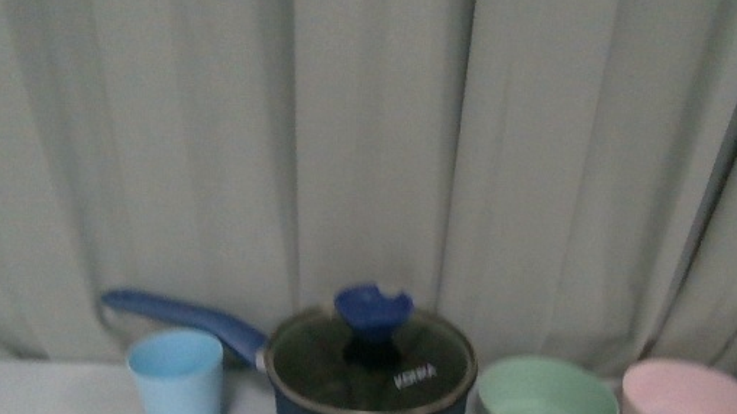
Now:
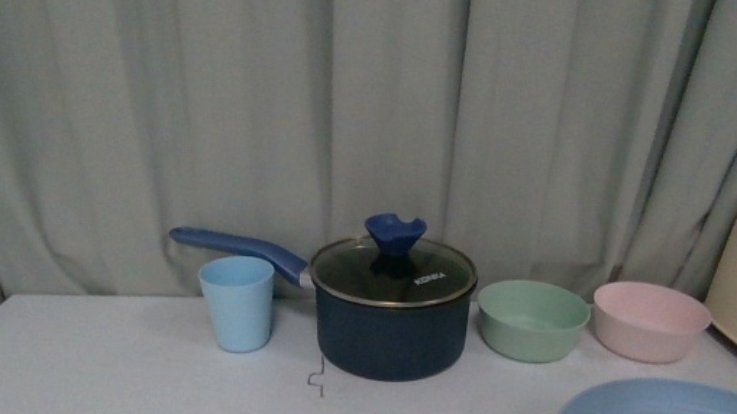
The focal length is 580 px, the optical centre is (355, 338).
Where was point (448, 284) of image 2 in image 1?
[437, 383]
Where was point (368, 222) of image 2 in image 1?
[339, 298]
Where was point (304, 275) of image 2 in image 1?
[261, 358]
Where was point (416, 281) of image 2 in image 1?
[397, 380]
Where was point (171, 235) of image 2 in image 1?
[103, 299]
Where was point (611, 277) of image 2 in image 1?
[644, 351]
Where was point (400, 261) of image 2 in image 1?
[379, 347]
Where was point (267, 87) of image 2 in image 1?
[213, 125]
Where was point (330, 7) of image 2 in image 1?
[292, 26]
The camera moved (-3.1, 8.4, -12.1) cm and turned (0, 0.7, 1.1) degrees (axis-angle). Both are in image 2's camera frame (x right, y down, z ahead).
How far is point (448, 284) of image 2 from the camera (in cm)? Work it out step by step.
Match in image 1: (437, 383)
Lens distortion: small
Corrected for the turn = (437, 383) rotated by (0, -0.7, -1.1) degrees = (431, 381)
Shift in y = 381 - 284 = 97 px
Pixels from centre = 381 - 338 = 43 px
Depth = (focal length * move down - pixels from centre * move ahead) / shift = (580 * 8.4 - 43 * (-12.1)) / 97 = (4872 - (-520.3)) / 97 = 5392.3 / 97 = 55.6 cm
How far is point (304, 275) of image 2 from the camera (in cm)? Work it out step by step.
Match in image 1: (261, 358)
Lens distortion: small
Corrected for the turn = (261, 358) rotated by (0, -0.7, -1.1) degrees = (254, 360)
Shift in y = 360 - 275 = 85 px
Pixels from centre = 360 - 338 = 22 px
Depth = (focal length * move down - pixels from centre * move ahead) / shift = (580 * 8.4 - 22 * (-12.1)) / 85 = (4872 - (-266.2)) / 85 = 5138.2 / 85 = 60.4 cm
